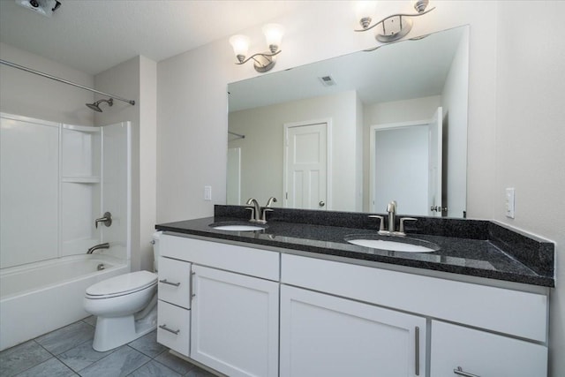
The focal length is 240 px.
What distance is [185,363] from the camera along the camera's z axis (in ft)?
4.84

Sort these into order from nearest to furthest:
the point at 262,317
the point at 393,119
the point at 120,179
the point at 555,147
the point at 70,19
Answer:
1. the point at 555,147
2. the point at 262,317
3. the point at 393,119
4. the point at 70,19
5. the point at 120,179

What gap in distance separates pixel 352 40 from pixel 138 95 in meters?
1.91

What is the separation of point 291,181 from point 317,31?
0.98 meters

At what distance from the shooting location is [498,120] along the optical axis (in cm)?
105

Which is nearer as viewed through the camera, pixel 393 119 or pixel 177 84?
pixel 393 119

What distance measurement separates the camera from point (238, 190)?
1892 mm

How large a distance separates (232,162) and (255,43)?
889mm

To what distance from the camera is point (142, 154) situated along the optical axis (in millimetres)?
2219

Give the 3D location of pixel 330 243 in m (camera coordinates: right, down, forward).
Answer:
(0.20, 0.23, 1.00)

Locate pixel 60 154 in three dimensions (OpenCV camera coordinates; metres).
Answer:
(-2.16, -0.33, 2.35)

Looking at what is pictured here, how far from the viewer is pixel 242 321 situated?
1163 mm

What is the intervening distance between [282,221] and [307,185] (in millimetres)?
309

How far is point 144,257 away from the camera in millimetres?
2221

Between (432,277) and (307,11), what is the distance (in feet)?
5.44

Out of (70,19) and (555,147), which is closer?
(555,147)

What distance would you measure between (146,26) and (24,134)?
4.91 feet

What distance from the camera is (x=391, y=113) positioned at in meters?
1.39

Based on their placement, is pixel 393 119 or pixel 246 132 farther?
pixel 246 132

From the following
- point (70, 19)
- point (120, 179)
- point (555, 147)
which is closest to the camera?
point (555, 147)

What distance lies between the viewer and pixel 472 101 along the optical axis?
1.17m

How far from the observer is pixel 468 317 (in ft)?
2.37

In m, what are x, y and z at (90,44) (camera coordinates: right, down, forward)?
(-1.62, -1.22, 2.04)
